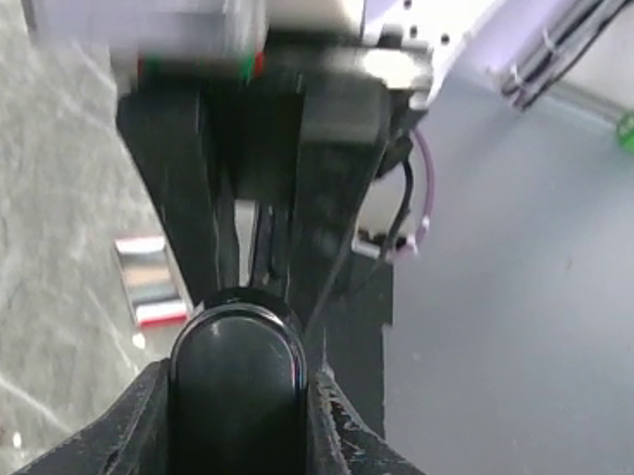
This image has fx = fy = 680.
Let me know the depth of point x=335, y=215. Measure in cm. Return JSON. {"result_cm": 18.6}
I want the one farther from the camera, point x=627, y=245 or point x=397, y=205. Return JSON. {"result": "point x=627, y=245"}
Work out how far point x=290, y=264 is from point x=335, y=215. Measure in cm. Return JSON. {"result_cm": 2.3}
Given point x=290, y=264 and point x=0, y=59, return the one farther from the camera. Return JSON. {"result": "point x=0, y=59"}
What's the depth to point x=255, y=400 in cm? Return JSON. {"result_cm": 12.2}
Could you estimate how far point x=429, y=236 is from the camera in cm? Return JSON. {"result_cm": 64.4}
Estimate the real-world distance between point x=0, y=59 and point x=429, y=236. Measure in cm. Return JSON. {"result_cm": 40.6}
